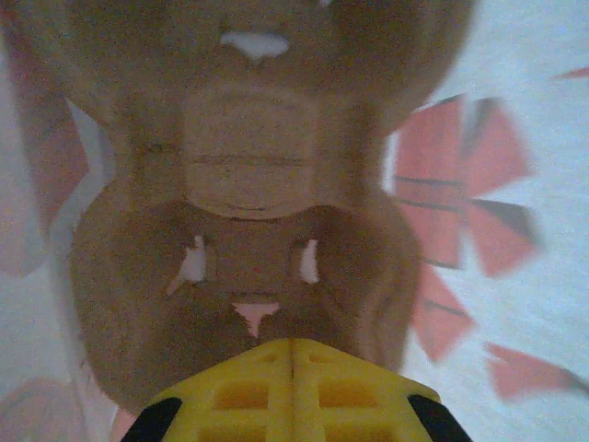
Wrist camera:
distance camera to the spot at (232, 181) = 9.3 cm
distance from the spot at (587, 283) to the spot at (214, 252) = 12.1 cm
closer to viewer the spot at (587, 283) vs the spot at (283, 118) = The spot at (587, 283)
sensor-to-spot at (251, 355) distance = 8.0 cm
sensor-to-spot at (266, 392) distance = 7.0 cm
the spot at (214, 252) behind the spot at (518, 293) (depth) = 7.0 cm
